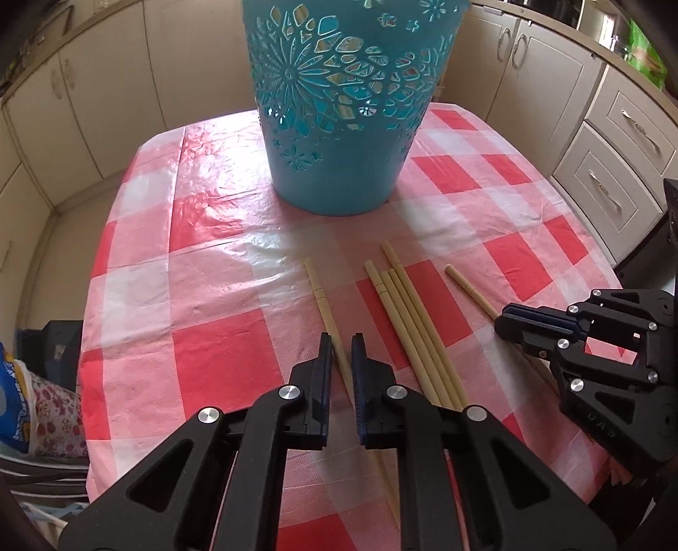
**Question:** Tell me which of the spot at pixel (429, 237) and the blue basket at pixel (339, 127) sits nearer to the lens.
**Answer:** blue basket at pixel (339, 127)

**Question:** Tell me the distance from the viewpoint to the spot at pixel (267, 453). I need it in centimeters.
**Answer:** 5.3

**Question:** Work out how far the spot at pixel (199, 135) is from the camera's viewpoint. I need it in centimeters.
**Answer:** 23.0

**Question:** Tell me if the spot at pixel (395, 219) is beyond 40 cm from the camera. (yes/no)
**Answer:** No.

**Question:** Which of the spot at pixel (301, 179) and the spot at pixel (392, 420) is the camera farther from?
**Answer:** spot at pixel (301, 179)

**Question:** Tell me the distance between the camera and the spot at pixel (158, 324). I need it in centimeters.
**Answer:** 12.3

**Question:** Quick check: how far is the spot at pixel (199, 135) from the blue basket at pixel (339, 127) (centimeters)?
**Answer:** 20.7

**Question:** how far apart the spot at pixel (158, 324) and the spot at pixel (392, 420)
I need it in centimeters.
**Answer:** 13.2

